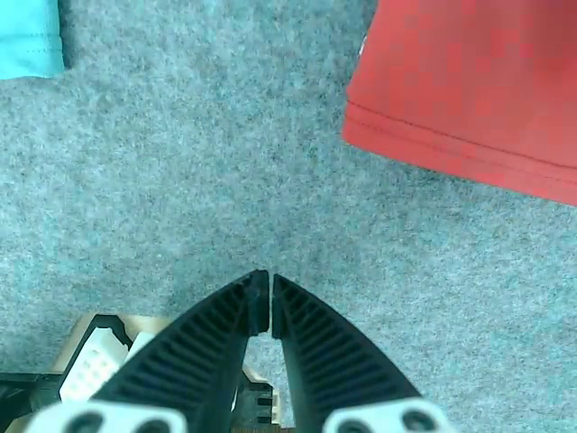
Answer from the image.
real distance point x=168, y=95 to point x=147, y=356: 14.4 centimetres
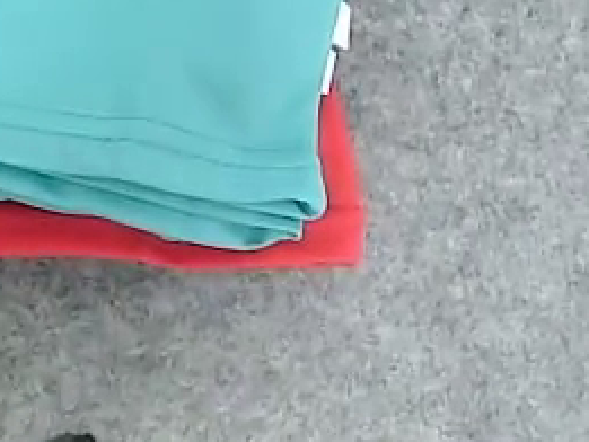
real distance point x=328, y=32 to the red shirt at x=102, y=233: 8.5 centimetres
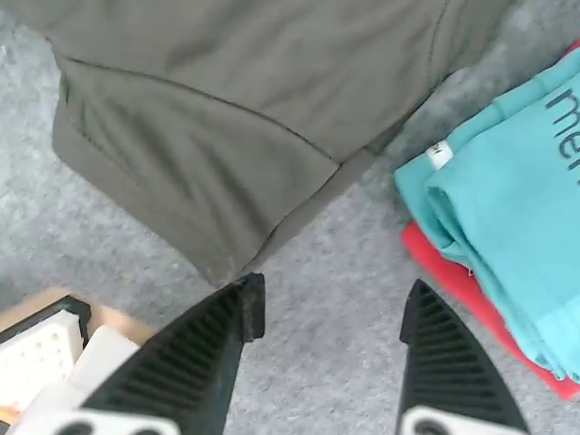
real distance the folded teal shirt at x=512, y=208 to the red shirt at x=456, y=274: 4.3 centimetres
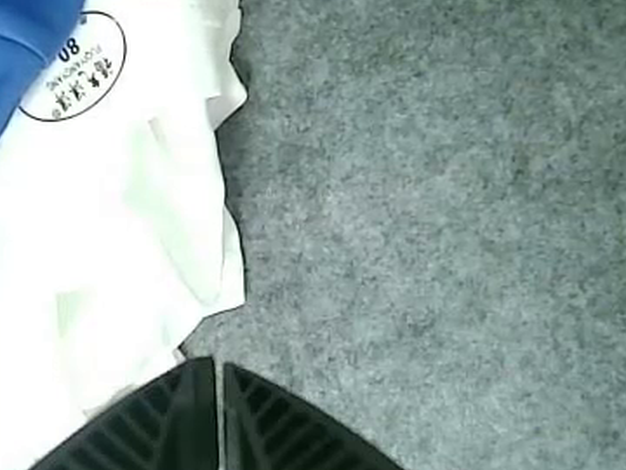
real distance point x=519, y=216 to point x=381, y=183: 3.9 centimetres
